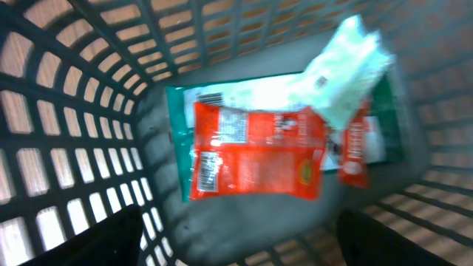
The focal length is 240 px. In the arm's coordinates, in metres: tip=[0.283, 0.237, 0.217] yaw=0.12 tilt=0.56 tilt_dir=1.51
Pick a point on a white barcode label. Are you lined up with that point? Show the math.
White barcode label: at (209, 157)
Going straight down, the gripper lands at: (219, 179)
Error right in the picture ≈ -0.012 m
Error up in the picture ≈ 0.023 m
Picture right, in the arm's axes = (cos(yaw), sin(yaw)) = (cos(0.12), sin(0.12)) = (0.993, 0.120)
Picture up, in the arm's axes = (-sin(yaw), cos(yaw)) = (-0.120, 0.993)
Move = error right × picture right + error up × picture up = -0.012 × (0.993, 0.120) + 0.023 × (-0.120, 0.993) = (-0.015, 0.021) m
New position = tip + move = (0.283, 0.237) + (-0.015, 0.021) = (0.268, 0.258) m
Distance to move = √((-0.015)² + 0.021²) = 0.026 m
Lined up (within 0.02 m)? 0.026 ≥ 0.02, so no
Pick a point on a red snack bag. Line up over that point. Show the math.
Red snack bag: at (260, 148)
Going straight down, the gripper lands at: (219, 179)
Error right in the picture ≈ 0.043 m
Error up in the picture ≈ 0.034 m
Picture right, in the arm's axes = (cos(yaw), sin(yaw)) = (cos(0.12), sin(0.12)) = (0.993, 0.120)
Picture up, in the arm's axes = (-sin(yaw), cos(yaw)) = (-0.120, 0.993)
Move = error right × picture right + error up × picture up = 0.043 × (0.993, 0.120) + 0.034 × (-0.120, 0.993) = (0.039, 0.039) m
New position = tip + move = (0.283, 0.237) + (0.039, 0.039) = (0.322, 0.276) m
Distance to move = √(0.039² + 0.039²) = 0.055 m
Lined up before the move (within 0.02 m)? 0.055 ≥ 0.02, so no
